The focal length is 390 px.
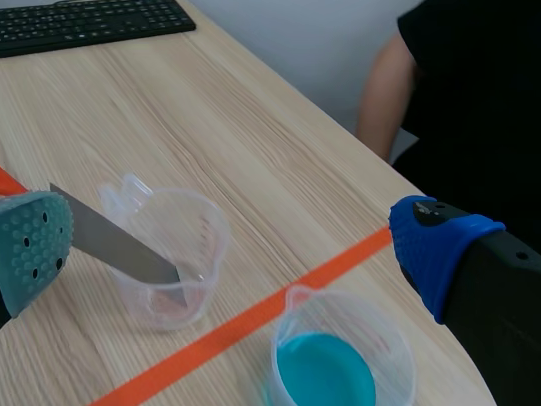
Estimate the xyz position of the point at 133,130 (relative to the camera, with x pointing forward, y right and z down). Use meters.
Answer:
(0.484, -0.171, -0.090)

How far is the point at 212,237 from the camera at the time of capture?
0.326 meters

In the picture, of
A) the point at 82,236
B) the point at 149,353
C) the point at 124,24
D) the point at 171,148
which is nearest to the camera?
the point at 82,236

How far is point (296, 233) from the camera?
416 mm

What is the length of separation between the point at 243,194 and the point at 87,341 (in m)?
0.213

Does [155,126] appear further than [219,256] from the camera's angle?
Yes

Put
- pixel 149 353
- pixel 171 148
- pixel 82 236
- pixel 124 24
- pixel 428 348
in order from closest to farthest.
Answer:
pixel 82 236
pixel 149 353
pixel 428 348
pixel 171 148
pixel 124 24

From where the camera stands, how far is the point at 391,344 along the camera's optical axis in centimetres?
27.0

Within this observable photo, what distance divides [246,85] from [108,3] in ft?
0.989

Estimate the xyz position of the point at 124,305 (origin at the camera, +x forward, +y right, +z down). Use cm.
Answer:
(33.4, -12.5, 8.8)

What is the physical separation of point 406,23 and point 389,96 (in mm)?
115

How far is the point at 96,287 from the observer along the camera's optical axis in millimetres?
340

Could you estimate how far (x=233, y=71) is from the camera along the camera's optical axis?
0.610 m

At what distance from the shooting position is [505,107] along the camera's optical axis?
1.798ft

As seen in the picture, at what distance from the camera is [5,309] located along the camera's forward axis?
9.0 cm

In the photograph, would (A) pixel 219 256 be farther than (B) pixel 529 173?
No

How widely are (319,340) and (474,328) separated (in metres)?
0.235

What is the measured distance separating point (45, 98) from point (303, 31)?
51.5 cm

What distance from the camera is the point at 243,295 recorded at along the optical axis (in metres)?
0.359

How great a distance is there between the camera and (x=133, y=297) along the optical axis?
0.338 m

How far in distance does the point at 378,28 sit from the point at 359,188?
45.8cm

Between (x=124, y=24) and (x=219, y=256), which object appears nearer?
(x=219, y=256)

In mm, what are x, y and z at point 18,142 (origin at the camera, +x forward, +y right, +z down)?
(439, -288, -69)
